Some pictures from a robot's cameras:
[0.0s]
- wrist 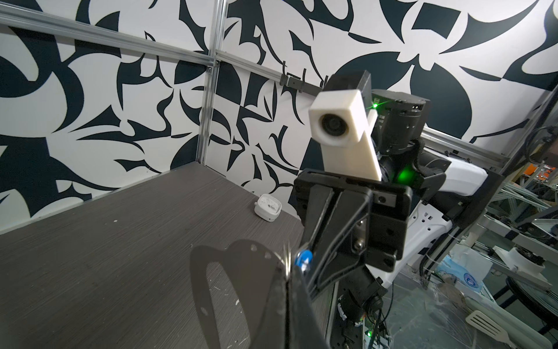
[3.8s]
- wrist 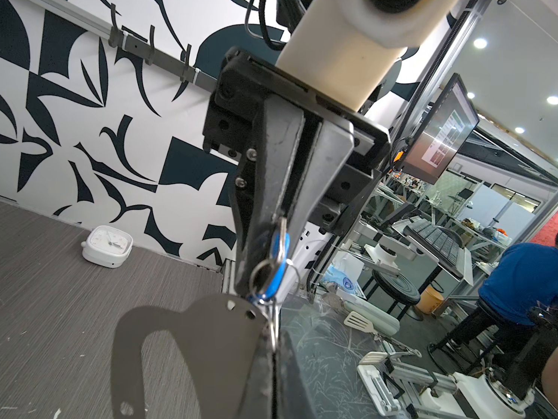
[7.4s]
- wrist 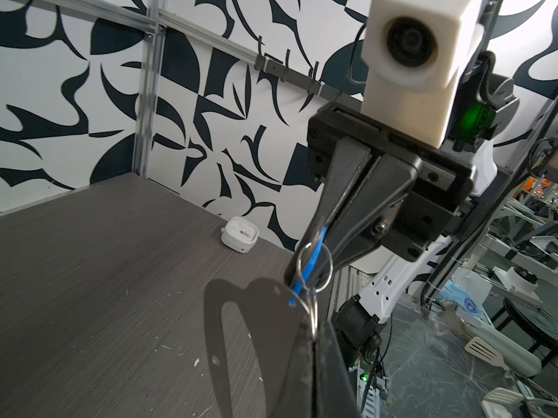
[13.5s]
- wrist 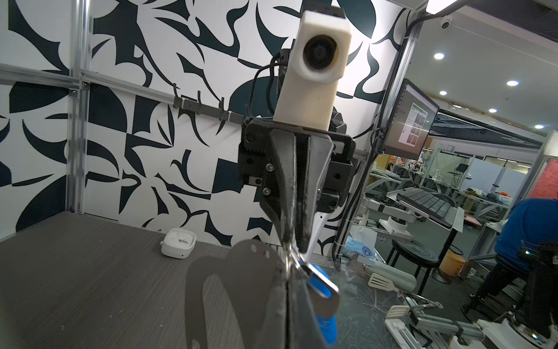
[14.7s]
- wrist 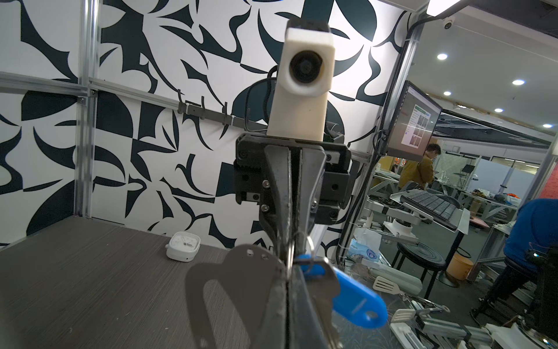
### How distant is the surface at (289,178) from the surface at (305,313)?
about 7.3 cm

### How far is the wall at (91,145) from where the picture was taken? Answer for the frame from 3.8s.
about 62.9 cm

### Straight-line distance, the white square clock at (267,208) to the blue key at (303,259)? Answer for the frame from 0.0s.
about 60.1 cm

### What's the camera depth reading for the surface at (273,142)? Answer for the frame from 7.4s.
about 74.3 cm

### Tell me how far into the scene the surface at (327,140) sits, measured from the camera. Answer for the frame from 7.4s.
about 14.9 cm

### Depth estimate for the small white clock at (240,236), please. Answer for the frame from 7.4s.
about 70.9 cm

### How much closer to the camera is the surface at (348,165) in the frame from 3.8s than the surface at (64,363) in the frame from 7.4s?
27.0 cm

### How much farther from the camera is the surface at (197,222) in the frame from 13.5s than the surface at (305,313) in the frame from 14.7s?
71.4 cm

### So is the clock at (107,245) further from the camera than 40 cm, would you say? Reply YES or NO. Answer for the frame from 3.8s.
YES

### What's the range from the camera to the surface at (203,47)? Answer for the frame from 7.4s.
about 71.4 cm

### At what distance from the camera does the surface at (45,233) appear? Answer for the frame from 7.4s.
about 59.0 cm

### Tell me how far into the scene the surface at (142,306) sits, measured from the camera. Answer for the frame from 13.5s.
about 46.3 cm

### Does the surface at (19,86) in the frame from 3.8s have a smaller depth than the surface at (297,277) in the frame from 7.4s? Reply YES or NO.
NO

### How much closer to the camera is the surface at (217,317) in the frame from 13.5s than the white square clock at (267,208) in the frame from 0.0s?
23.0 cm

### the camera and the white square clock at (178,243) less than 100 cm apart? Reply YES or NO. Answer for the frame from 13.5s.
YES

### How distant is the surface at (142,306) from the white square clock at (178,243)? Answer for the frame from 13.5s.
about 18.4 cm

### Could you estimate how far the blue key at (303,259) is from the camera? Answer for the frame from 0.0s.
about 12.5 cm

